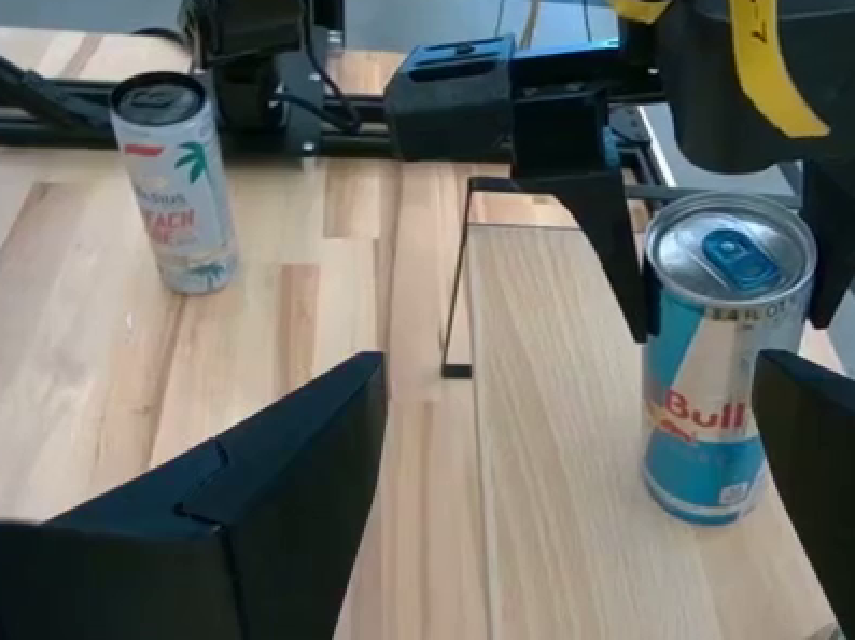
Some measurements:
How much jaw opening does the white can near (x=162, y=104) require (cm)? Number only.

5.4

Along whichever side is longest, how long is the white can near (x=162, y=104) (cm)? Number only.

15.8

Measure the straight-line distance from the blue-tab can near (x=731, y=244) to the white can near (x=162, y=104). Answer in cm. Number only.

35.3

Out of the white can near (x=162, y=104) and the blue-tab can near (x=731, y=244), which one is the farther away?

white can

